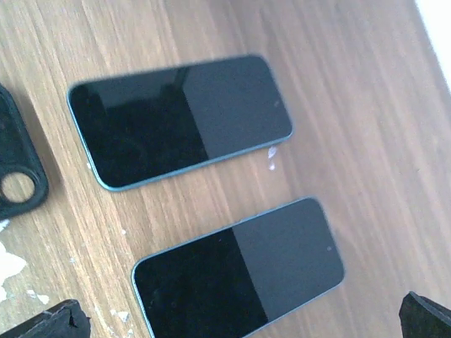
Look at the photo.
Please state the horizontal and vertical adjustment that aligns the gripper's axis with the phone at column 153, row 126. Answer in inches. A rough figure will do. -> Left: 2 in; up: 1 in.
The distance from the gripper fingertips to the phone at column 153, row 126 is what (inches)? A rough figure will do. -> 6 in.
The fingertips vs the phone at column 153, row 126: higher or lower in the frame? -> Lower.
